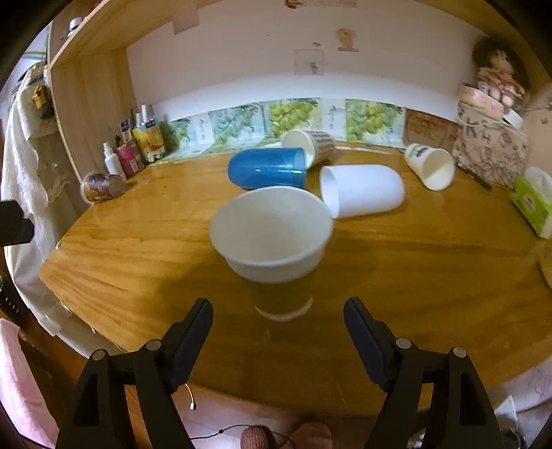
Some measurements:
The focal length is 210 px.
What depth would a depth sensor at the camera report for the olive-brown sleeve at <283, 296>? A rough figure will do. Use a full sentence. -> The depth at the olive-brown sleeve at <283, 296> is 0.13 m.
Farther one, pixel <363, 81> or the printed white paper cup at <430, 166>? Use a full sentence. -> Between pixel <363, 81> and the printed white paper cup at <430, 166>, the greater distance from the camera belongs to pixel <363, 81>.
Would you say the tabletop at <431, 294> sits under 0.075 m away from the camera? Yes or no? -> no
